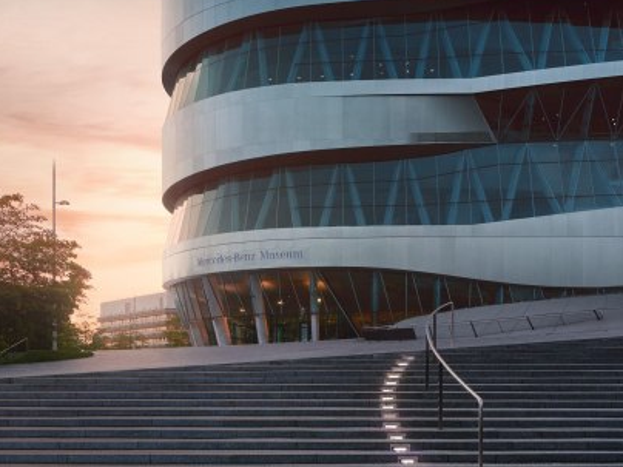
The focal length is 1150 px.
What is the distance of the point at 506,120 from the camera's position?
5153 centimetres

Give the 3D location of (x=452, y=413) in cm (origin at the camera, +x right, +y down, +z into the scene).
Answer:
(222, 291, 1958)

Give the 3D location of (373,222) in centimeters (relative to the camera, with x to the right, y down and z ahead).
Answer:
(258, -52, 5098)

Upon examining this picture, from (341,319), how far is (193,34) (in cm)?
1488

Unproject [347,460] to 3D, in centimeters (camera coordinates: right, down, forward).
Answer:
(46, 320, 1693)

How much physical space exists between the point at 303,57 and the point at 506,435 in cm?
3526

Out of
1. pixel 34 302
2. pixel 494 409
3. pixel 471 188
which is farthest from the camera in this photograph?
pixel 471 188

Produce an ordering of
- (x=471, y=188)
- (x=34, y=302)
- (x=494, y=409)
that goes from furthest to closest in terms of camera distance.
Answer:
(x=471, y=188), (x=34, y=302), (x=494, y=409)

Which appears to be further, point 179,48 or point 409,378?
point 179,48

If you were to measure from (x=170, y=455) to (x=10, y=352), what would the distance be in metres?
25.9

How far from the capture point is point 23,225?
120ft

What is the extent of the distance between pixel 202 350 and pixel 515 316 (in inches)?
538

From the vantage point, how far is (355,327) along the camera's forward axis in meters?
51.5

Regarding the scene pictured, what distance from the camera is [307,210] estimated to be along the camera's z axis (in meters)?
51.7

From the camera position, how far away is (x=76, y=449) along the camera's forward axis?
56.2 feet

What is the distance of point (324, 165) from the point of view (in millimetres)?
52312

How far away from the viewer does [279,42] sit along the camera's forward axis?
52.4 metres

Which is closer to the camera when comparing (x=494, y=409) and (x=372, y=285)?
(x=494, y=409)

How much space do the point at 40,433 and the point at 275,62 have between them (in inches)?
1423

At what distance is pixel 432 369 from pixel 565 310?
1828 centimetres

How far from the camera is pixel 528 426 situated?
62.5 ft

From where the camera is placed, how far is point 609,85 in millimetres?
51425
